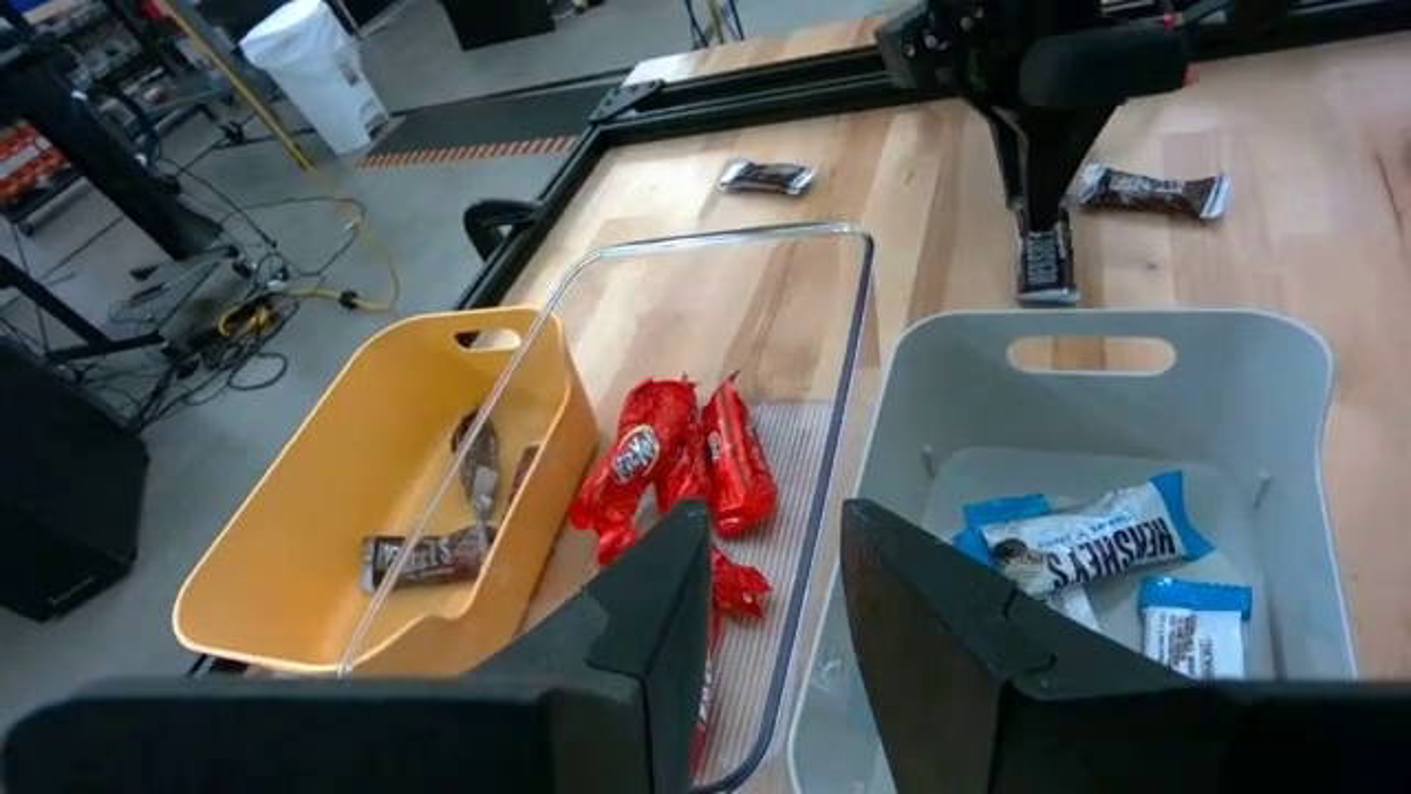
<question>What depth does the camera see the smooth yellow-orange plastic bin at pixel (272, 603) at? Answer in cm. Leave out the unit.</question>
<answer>35.6</answer>
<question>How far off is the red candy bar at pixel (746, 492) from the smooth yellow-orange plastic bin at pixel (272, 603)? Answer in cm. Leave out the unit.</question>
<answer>24.5</answer>
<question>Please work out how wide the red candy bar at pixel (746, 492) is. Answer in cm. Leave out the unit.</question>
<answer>2.7</answer>
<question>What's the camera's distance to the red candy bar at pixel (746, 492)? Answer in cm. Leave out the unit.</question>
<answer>33.5</answer>
